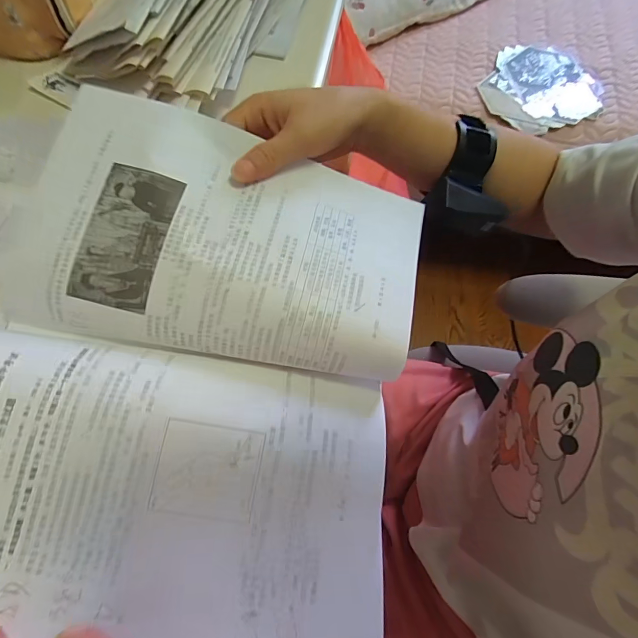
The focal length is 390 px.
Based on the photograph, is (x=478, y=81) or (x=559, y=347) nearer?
(x=559, y=347)

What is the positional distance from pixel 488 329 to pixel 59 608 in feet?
3.489

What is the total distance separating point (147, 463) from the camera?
0.726ft

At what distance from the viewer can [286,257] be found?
264mm

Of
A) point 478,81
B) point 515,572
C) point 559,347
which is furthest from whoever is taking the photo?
point 478,81

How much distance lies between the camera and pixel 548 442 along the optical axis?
25.1 centimetres

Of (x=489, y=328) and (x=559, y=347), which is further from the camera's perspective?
(x=489, y=328)

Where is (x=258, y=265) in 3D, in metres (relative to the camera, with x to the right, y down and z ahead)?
(-0.040, -0.036, 0.259)

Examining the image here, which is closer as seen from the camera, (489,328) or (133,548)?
(133,548)

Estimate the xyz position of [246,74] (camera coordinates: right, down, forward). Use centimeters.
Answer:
(-8.1, -27.3, 43.2)

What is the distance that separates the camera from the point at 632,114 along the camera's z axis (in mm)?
761

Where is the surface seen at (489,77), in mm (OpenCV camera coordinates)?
(350, -494, 793)

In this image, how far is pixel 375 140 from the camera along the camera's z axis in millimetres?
307

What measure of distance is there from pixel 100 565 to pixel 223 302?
0.160 m

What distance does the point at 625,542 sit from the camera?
192 millimetres

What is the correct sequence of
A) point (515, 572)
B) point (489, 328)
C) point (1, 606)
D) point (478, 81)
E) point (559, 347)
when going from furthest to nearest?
point (489, 328)
point (478, 81)
point (559, 347)
point (515, 572)
point (1, 606)

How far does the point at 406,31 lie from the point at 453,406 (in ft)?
2.653

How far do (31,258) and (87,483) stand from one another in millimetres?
148

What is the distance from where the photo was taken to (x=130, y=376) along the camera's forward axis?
0.780 ft

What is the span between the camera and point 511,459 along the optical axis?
0.285 meters

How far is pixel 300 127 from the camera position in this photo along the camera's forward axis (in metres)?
0.275

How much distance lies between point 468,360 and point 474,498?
363 mm

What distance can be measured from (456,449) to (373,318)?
255 millimetres
